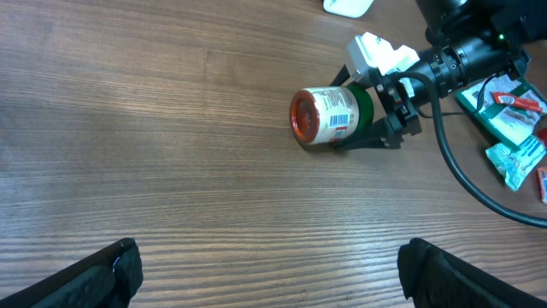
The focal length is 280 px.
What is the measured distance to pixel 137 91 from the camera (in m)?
0.300

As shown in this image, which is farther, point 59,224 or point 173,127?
point 173,127

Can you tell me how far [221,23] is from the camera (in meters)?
0.377

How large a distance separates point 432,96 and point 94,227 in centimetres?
34.1

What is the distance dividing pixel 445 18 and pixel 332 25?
21.1 cm

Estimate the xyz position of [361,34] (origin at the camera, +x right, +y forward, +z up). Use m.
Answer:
(0.155, 0.485, 0.211)

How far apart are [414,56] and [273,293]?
27.8 centimetres

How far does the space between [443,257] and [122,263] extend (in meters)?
0.095

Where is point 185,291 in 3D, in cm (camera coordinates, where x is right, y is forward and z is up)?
(-8.1, 25.2, -12.5)

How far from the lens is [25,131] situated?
24.9cm

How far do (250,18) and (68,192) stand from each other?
317 mm

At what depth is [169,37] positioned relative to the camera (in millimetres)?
339

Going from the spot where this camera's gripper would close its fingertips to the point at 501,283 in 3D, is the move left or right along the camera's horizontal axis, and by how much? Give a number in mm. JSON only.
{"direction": "right", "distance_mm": 53}

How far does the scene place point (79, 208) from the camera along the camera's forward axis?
0.244m

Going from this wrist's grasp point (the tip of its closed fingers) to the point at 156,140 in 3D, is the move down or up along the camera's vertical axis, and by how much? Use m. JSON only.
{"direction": "up", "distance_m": 0.048}

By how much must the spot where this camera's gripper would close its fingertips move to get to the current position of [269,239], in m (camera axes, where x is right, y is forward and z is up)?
(-0.004, 0.201, -0.058)

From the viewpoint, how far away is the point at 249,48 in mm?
380

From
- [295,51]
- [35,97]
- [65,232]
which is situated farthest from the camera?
[295,51]

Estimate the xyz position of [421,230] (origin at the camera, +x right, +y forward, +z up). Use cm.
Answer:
(20.3, 37.8, -10.4)

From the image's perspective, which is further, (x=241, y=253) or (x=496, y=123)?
(x=496, y=123)

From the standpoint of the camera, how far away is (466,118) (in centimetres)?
51.1

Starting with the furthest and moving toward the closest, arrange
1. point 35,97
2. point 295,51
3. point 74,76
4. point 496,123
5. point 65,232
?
point 496,123, point 295,51, point 74,76, point 35,97, point 65,232

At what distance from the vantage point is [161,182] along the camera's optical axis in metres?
0.277

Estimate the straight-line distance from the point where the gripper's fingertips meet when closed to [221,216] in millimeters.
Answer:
201

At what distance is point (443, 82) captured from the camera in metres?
0.280

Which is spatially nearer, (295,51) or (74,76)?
(74,76)
